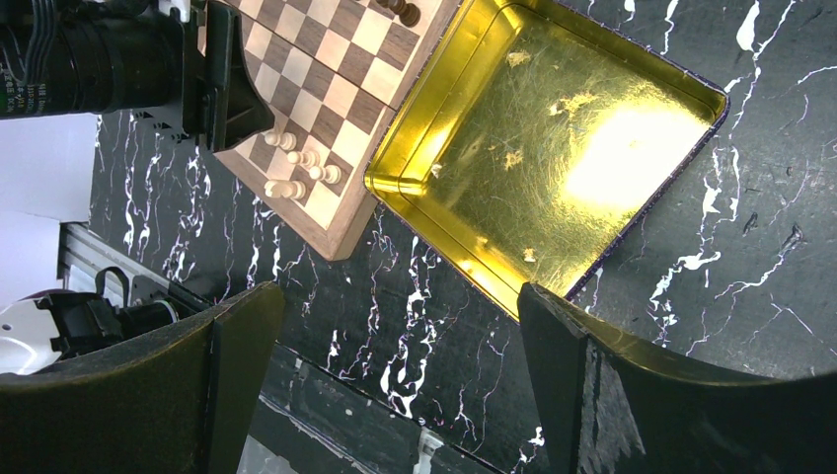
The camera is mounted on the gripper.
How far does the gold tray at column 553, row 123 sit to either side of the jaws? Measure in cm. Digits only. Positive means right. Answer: +10.4
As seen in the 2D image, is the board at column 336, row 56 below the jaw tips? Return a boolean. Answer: false
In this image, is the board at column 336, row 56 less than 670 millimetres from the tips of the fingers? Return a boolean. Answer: true
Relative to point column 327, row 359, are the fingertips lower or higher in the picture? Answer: higher
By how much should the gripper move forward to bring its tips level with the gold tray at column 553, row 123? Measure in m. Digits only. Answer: 0.172
